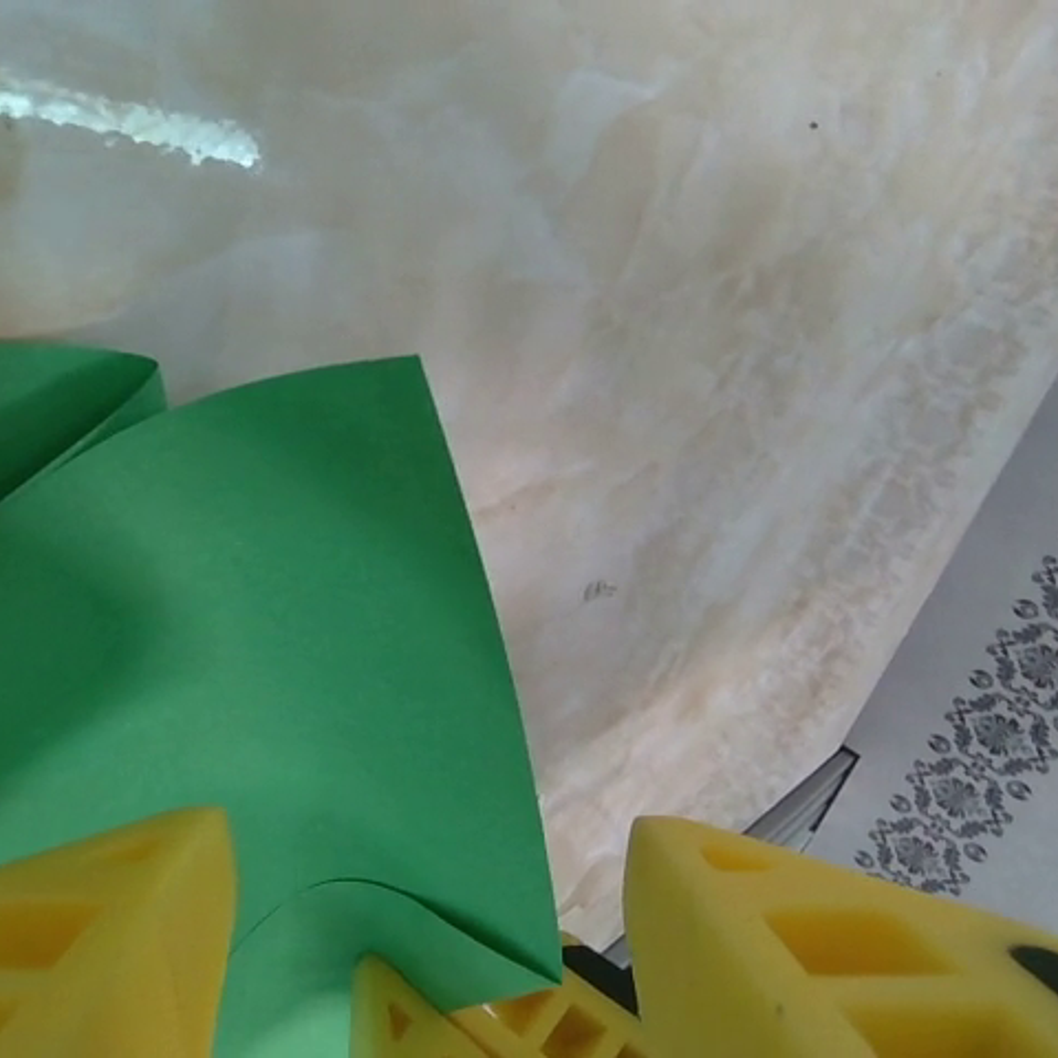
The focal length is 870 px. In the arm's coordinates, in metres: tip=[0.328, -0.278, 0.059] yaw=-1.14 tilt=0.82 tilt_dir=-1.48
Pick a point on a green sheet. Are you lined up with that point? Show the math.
Green sheet: at (230, 607)
Going straight down, the gripper lands at: (252, 687)
Offset right in the image: about 0.001 m
Offset up in the image: about 0.012 m
Image right, in the arm's axes = (cos(yaw), sin(yaw)) = (cos(-1.14), sin(-1.14)) = (0.418, -0.909)
Image up, in the arm's axes = (-sin(yaw), cos(yaw)) = (0.909, 0.418)
Move = offset right * image right + offset up * image up = 0.001 * (0.418, -0.909) + 0.012 * (0.909, 0.418) = (0.011, 0.004) m
Goal = tip + move = (0.328, -0.278) + (0.011, 0.004) = (0.339, -0.274) m
Length of the move = sqrt(0.011^2 + 0.004^2) = 0.012 m
Lined up (within 0.02 m)? 0.012 < 0.02, so yes
